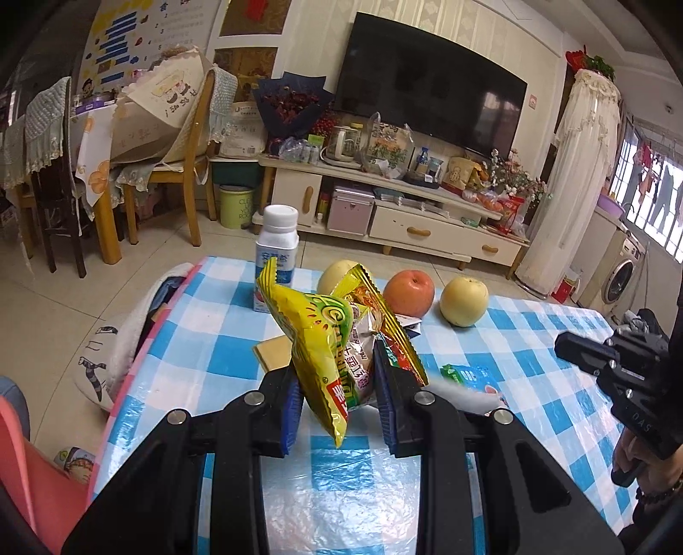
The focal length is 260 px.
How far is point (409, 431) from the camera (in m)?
0.07
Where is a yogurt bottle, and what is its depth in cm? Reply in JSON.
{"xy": [278, 238], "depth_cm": 28.4}
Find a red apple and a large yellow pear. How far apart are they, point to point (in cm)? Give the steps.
Red apple: at (409, 291), depth ≈ 35.4 cm
Large yellow pear: at (463, 303), depth ≈ 36.5 cm
Difference in the image plane ≈ 9.2 cm
Depth difference = 36.5 - 35.4 = 1.1 cm
Straight-line distance = √(difference in the image plane² + depth difference²) = √(9.2² + 1.1²) = 9.3 cm
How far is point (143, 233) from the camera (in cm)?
120.0
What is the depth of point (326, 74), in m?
1.18
